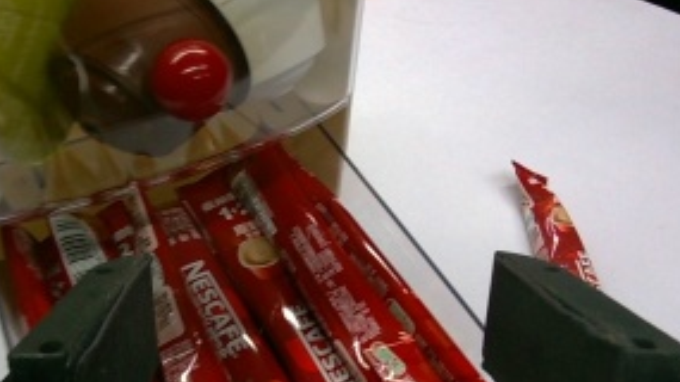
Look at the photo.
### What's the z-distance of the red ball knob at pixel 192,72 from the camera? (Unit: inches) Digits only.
4.3

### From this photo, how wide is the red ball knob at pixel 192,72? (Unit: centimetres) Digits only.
1.6

